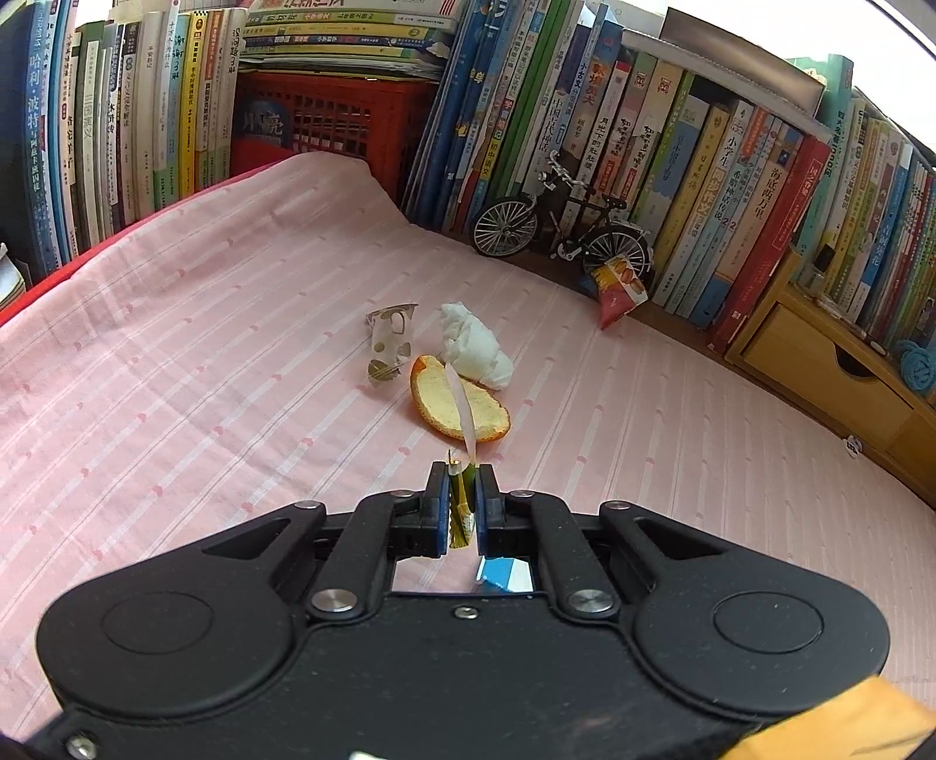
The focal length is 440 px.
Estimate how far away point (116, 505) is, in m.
0.158
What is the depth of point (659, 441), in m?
0.273
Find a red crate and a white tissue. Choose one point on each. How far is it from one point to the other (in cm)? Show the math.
Red crate: at (365, 120), depth ≈ 35.6 cm
White tissue: at (469, 346), depth ≈ 26.0 cm
Offset across the image ≈ 24.1 cm
Depth offset = 35.6 - 26.0 = 9.6 cm
Distance = sqrt(offset across the image^2 + depth offset^2) = sqrt(24.1^2 + 9.6^2) = 25.9 cm
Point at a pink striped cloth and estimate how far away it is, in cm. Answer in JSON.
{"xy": [186, 389], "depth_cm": 21.6}
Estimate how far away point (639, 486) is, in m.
0.242
